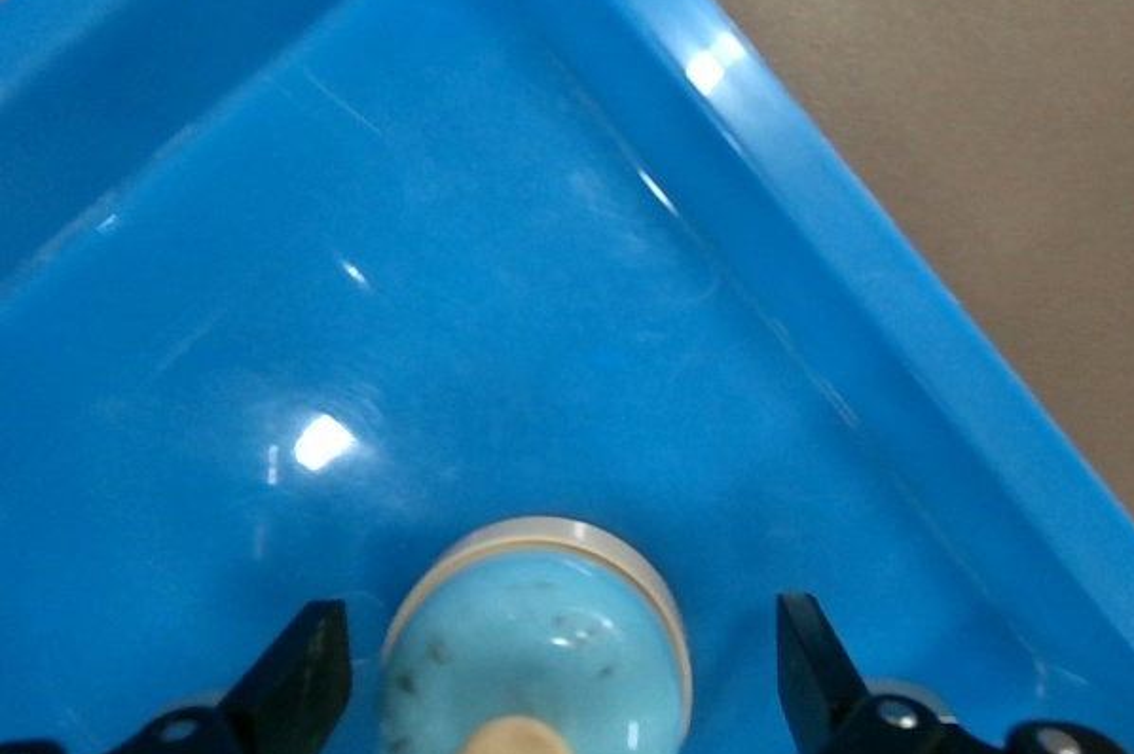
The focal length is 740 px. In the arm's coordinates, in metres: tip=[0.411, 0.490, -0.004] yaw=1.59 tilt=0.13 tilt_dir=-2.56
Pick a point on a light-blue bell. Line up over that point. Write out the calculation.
Light-blue bell: at (541, 664)
Going straight down, the gripper lands at: (562, 610)
Gap right in the picture ≈ 0.001 m
Gap up in the picture ≈ 0.004 m
Picture right, in the arm's axes = (cos(yaw), sin(yaw)) = (cos(1.59), sin(1.59)) = (-0.019, 1.000)
Picture up, in the arm's axes = (-sin(yaw), cos(yaw)) = (-1.000, -0.019)
Move = gap right × picture right + gap up × picture up = 0.001 × (-0.019, 1.000) + 0.004 × (-1.000, -0.019) = (-0.004, 0.001) m
Target = tip + move = (0.411, 0.490) + (-0.004, 0.001) = (0.407, 0.491) m
Length of the move = √((-0.004)² + 0.001²) = 0.004 m
Lined up before moving (within 0.02 m)? 0.004 < 0.02, so yes
